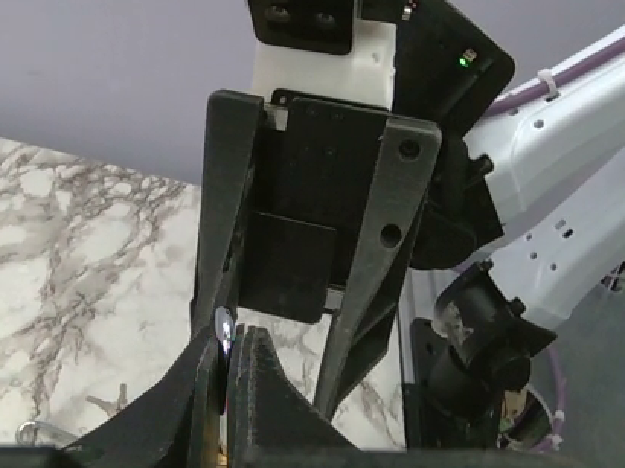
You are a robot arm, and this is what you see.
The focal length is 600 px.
How far is pixel (x=503, y=255) beyond pixel (x=415, y=78) as seen from the camera?
A) 19.3 centimetres
B) 13.2 centimetres
C) 28.2 centimetres
D) 9.1 centimetres
A
Quick one: depth of pixel (x=615, y=218)?
A) 44.4 centimetres
B) 69.4 centimetres
A
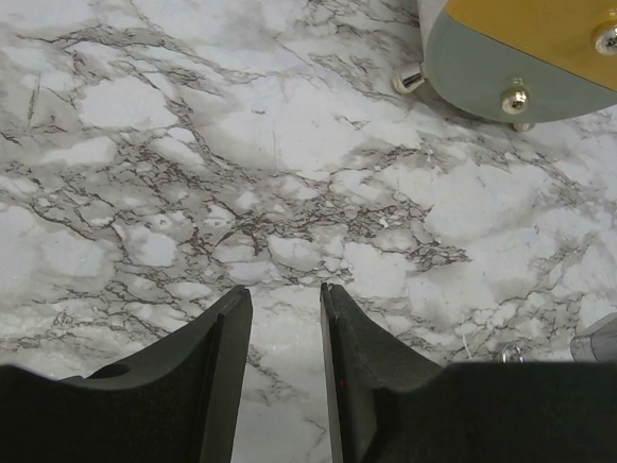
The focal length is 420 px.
How far is pixel (x=358, y=275) beyond pixel (x=166, y=245) as seen from the camera?
A) 11.7 centimetres
B) 7.9 centimetres
C) 5.3 centimetres
D) 3.6 centimetres
C
Quick one: depth of pixel (x=125, y=266)?
A) 95.0 centimetres
B) 47.8 centimetres
C) 24.0 centimetres
C
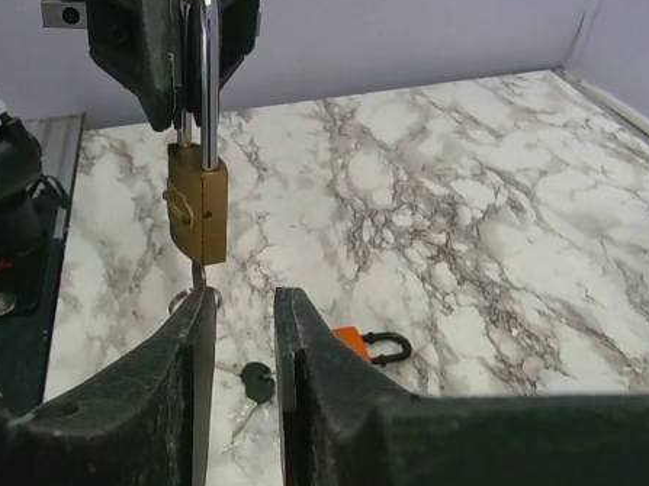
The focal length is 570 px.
How far is pixel (x=526, y=276) beyond pixel (x=129, y=422) as seen from the camera?
A) 219.3 centimetres
B) 104.1 centimetres
C) 23.4 centimetres
D) 49.4 centimetres
D
Quick one: depth of pixel (x=501, y=166)?
A) 69.8 centimetres
B) 40.3 centimetres
C) 23.2 centimetres
A
